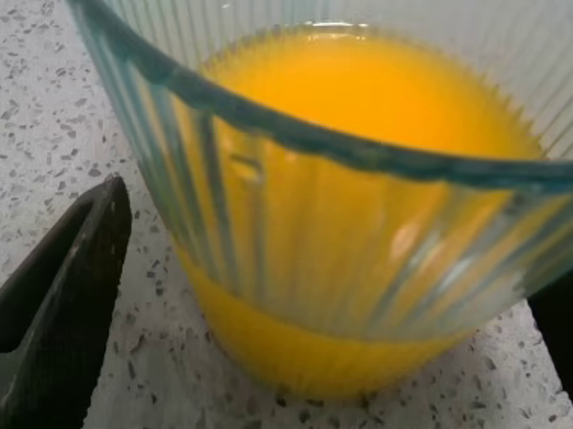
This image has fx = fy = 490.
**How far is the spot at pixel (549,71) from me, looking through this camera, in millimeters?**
99 millimeters.

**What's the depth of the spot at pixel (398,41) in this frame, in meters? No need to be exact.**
0.12 meters.

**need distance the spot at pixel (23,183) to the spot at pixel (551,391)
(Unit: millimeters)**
172 millimeters.

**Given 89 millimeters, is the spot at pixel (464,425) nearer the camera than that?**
No.

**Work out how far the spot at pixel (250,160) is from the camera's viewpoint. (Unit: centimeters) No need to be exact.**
4 centimeters.

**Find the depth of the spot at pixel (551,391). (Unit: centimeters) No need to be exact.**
13 centimeters.

